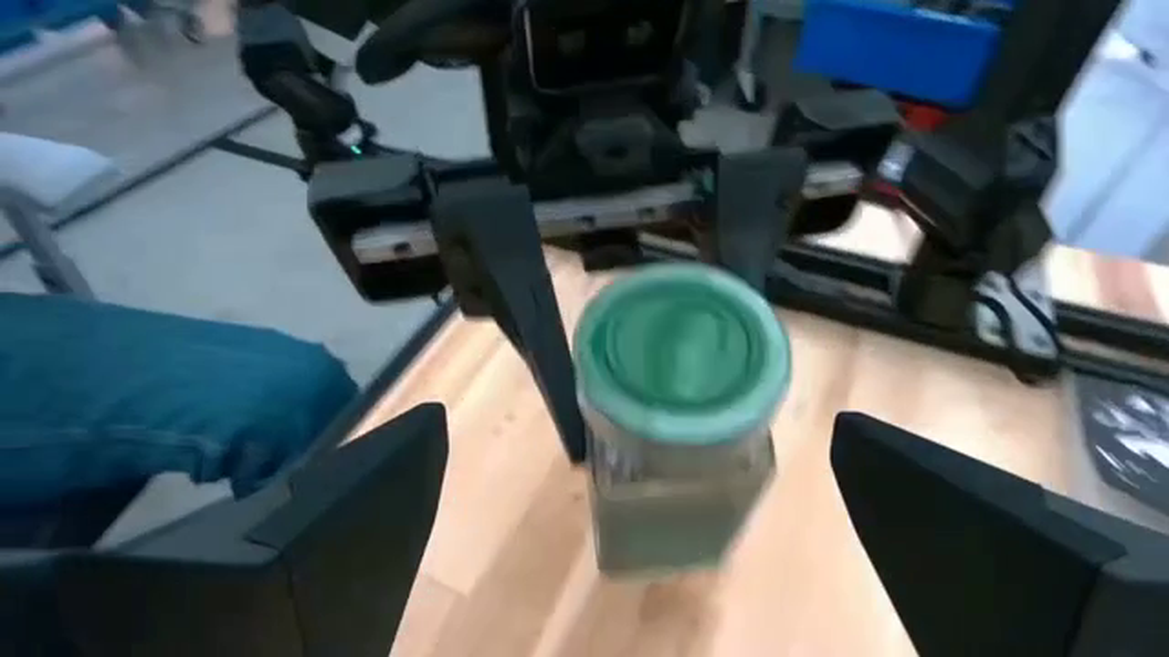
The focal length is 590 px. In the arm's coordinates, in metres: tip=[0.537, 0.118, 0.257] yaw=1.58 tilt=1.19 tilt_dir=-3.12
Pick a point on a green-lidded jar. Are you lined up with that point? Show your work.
Green-lidded jar: pixel (680, 344)
Where the gripper would land if lowered straight down: (644, 433)
Gap right in the image: about 0.008 m
Gap up in the image: about 0.017 m
Image right, in the arm's axes = (cos(yaw), sin(yaw)) = (cos(1.58), sin(1.58)) = (-0.009, 1.000)
Image up, in the arm's axes = (-sin(yaw), cos(yaw)) = (-1.000, -0.009)
Move = gap right * image right + gap up * image up = 0.008 * (-0.009, 1.000) + 0.017 * (-1.000, -0.009) = (-0.017, 0.008) m
Goal = tip + move = (0.537, 0.118) + (-0.017, 0.008) = (0.520, 0.126) m
Distance to move = sqrt((-0.017)^2 + 0.008^2) = 0.019 m
Lined up (within 0.02 m)? 0.019 < 0.02, so yes
